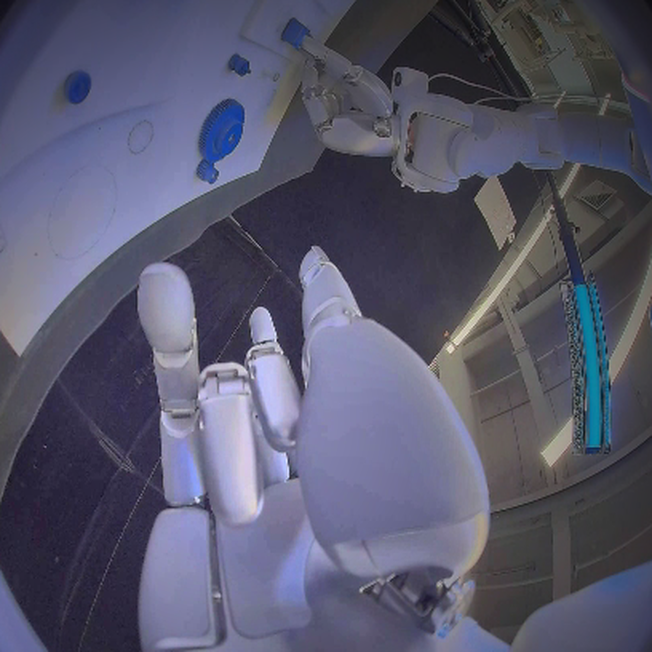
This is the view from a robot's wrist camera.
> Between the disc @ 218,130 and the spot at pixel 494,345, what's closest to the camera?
The disc @ 218,130
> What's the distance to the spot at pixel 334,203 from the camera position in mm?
891 mm
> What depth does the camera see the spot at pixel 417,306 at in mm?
1049 mm
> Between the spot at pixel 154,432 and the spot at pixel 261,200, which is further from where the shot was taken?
The spot at pixel 261,200
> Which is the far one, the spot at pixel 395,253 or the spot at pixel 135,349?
The spot at pixel 395,253
